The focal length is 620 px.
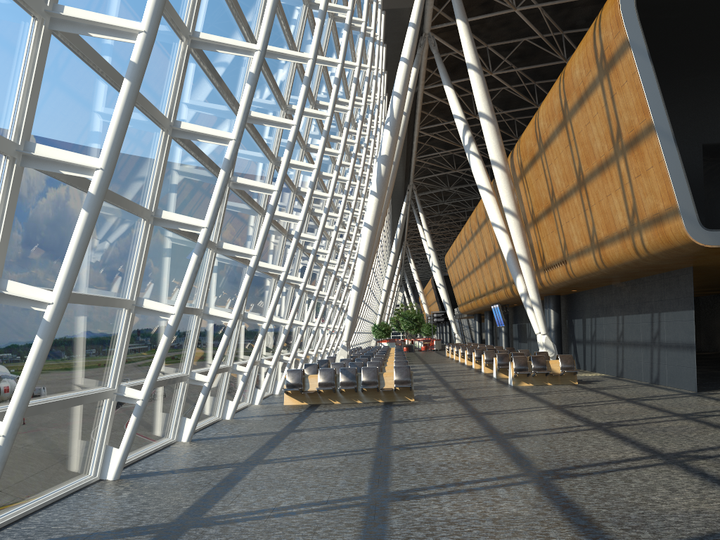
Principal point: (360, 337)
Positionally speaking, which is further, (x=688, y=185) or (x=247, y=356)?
(x=247, y=356)

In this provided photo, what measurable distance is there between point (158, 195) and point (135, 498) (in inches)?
143

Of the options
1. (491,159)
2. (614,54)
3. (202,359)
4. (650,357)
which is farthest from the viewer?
(491,159)

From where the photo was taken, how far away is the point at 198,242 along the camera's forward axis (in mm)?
7577

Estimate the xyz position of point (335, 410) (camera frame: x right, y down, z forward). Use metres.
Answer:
(-0.56, 1.65, 14.02)

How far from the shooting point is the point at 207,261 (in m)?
10.3

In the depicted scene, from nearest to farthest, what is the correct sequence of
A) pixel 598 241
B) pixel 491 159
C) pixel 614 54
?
pixel 614 54 < pixel 598 241 < pixel 491 159

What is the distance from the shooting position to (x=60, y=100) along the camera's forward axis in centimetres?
544

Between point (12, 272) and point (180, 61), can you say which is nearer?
point (12, 272)

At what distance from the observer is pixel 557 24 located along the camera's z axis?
32702 millimetres

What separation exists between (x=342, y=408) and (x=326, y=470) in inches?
259

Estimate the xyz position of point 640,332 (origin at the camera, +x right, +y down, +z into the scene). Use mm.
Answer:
(8237, -149, 18224)

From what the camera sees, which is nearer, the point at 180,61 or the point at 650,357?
the point at 180,61

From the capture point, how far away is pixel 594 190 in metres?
15.0

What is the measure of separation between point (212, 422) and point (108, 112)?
24.4 ft

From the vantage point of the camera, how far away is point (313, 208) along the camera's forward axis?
1840cm

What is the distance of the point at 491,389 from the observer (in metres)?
17.4

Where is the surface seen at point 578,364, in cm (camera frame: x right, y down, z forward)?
(865, 108, 2456)

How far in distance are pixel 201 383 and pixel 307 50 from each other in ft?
27.0

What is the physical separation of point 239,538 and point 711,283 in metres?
21.3

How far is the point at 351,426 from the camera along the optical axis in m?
11.4

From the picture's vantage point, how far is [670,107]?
17.1 m

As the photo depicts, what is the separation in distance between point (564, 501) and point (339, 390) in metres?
9.53
